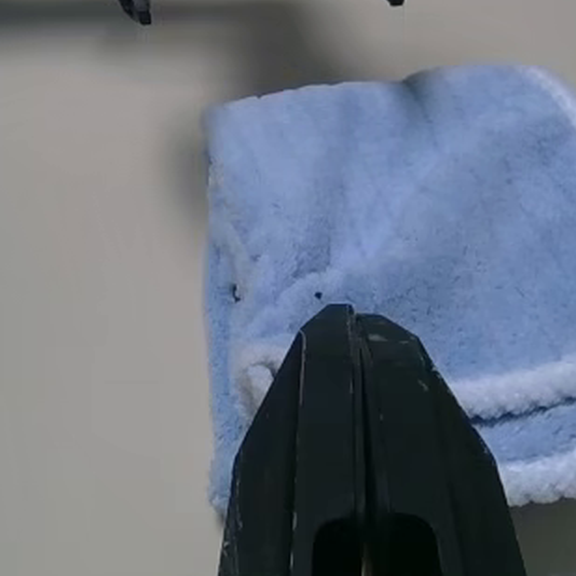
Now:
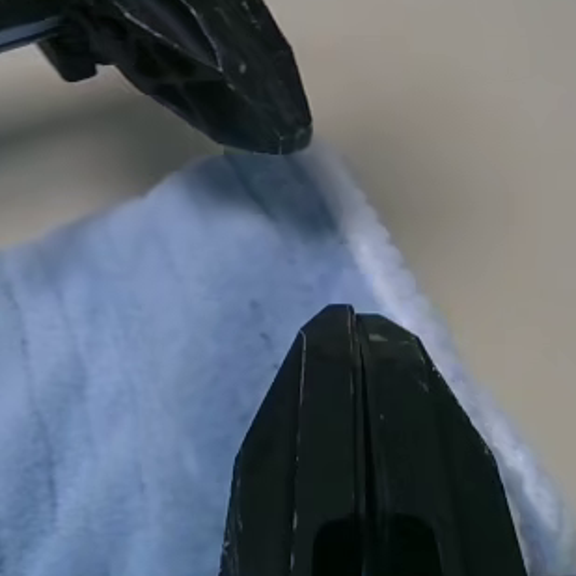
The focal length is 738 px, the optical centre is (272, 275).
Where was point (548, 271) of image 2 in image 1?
out of view
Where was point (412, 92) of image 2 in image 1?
out of view
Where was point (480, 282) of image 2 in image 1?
out of view
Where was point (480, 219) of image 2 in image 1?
out of view
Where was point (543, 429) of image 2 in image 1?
out of view
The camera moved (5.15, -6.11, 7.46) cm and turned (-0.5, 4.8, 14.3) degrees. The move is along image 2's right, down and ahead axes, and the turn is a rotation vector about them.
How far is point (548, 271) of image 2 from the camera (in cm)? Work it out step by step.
In image 1: out of view, so can't triangulate
Estimated depth ≈ 21.4 cm
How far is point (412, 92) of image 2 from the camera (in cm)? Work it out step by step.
In image 1: out of view, so can't triangulate
Estimated depth ≈ 28.2 cm
